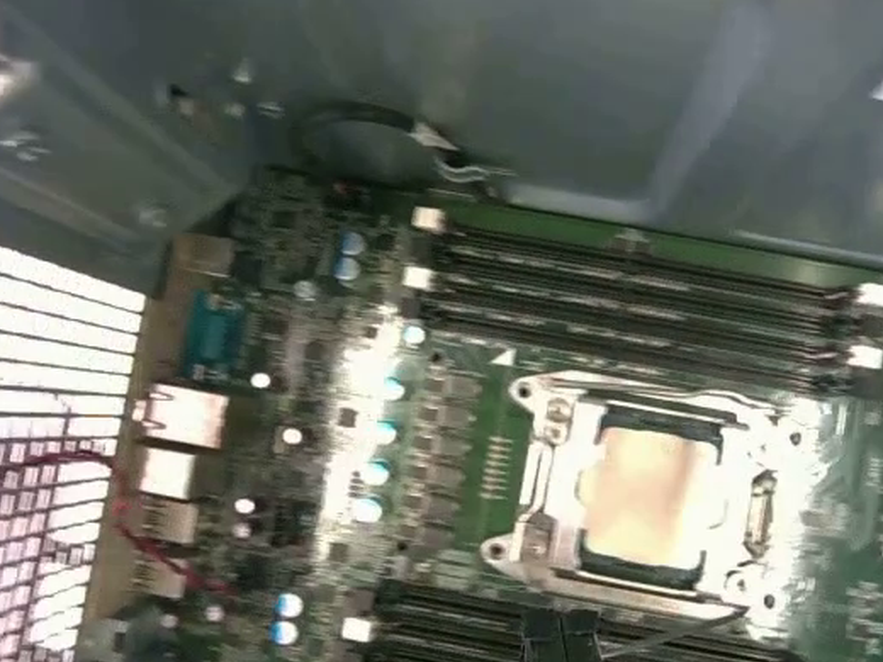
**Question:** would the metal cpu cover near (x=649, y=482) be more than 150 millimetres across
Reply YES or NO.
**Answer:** NO

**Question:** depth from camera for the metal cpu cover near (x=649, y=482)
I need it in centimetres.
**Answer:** about 22.3 centimetres

